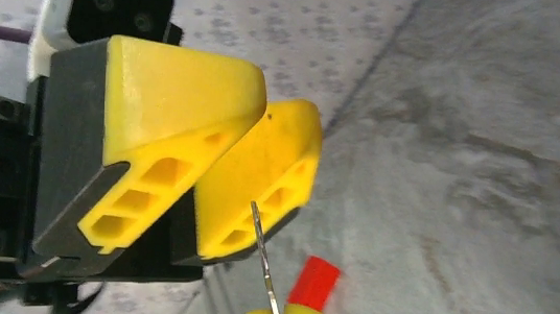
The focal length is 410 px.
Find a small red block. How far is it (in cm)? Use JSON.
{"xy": [315, 285], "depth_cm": 44.2}
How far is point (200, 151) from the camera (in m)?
0.10
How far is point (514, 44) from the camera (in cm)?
44.1
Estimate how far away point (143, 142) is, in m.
0.09
